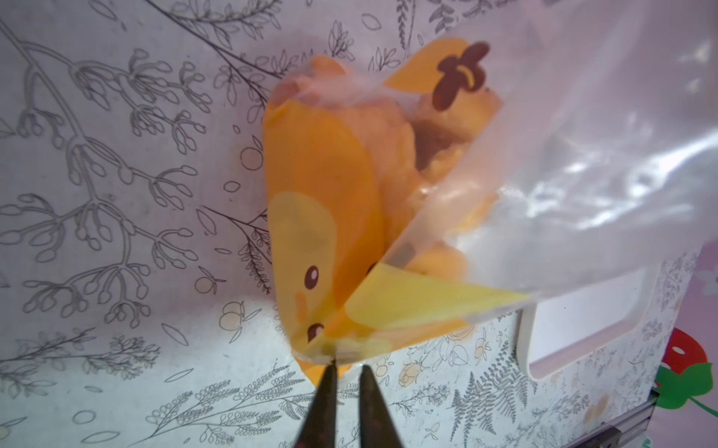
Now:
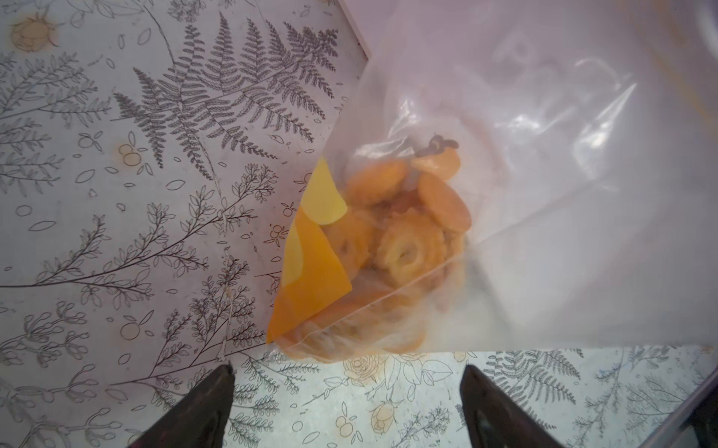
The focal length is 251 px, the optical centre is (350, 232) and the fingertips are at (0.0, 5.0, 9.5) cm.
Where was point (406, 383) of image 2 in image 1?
[437, 355]
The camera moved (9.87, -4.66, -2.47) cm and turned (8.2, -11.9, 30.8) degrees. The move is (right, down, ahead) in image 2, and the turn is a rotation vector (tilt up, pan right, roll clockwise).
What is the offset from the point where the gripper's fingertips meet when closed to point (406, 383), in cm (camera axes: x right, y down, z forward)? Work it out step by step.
Match in image 1: (437, 355)
Lens distortion: small
With the camera's turn undone = (437, 355) rotated by (-8.2, 11.9, -30.8) degrees = (584, 329)
Disparity in x = 584 - 406 = 178 px
Pixels from centre = 584 - 350 = 234 px
Depth = (focal length * move right - pixels from centre * move ahead) / disparity = (251 * 9.87 - 234 * (-2.47)) / 178 = (2477.37 - (-577.98)) / 178 = 3055.35 / 178 = 17.2 cm
Right of the camera ~ 3.9 cm
Down from the camera ~ 9.7 cm
From the fingertips = (right, down, depth) - fingertips = (3.9, 9.7, 17.2) - (0.0, 5.0, 9.5) = (3.9, 4.7, 7.7) cm
Is that point where the fingertips would close? no
